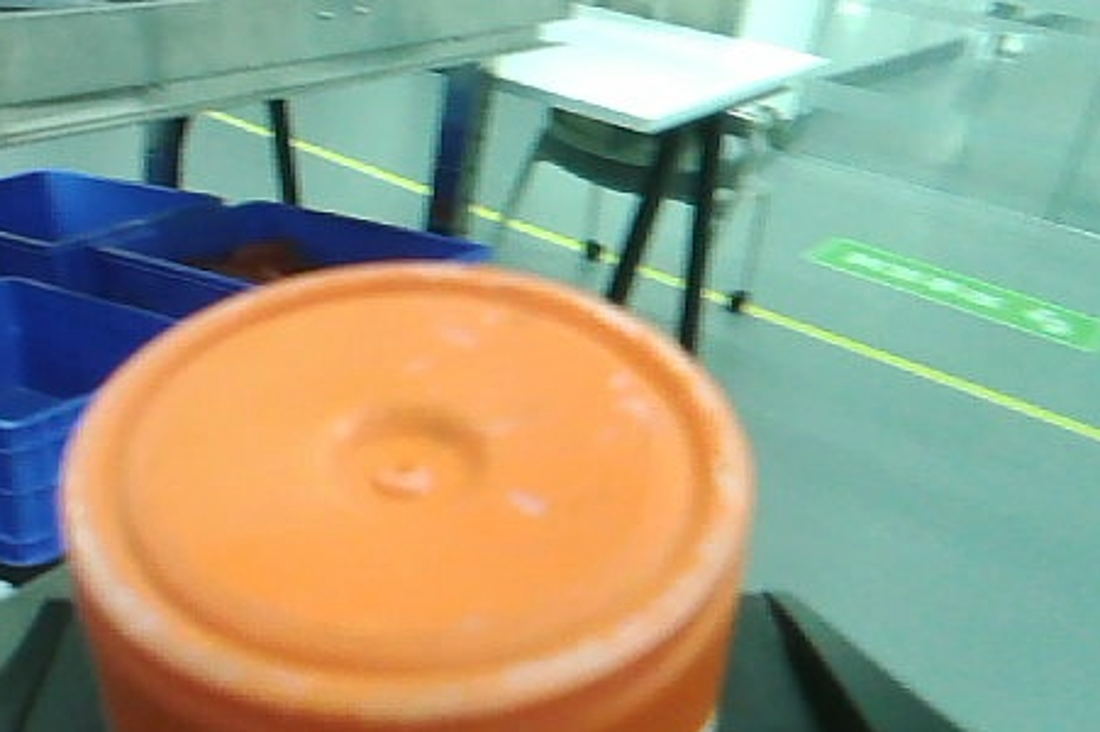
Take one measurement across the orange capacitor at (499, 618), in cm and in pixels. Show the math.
Physical size ~ 4.2 cm
Endpoints: (81, 618), (732, 618)
Size in pixels = 732 - 81 = 651 px
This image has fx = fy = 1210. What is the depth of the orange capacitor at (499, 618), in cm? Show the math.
Distance = focal length * physical size / size in pixels = 1210 * 4.2 / 651 = 7.8 cm
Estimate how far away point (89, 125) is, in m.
0.99
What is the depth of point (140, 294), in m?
1.64
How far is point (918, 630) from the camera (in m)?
1.72
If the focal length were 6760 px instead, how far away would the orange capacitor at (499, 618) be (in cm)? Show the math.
Distance = focal length * physical size / size in pixels = 6760 * 4.2 / 651 = 43.6 cm
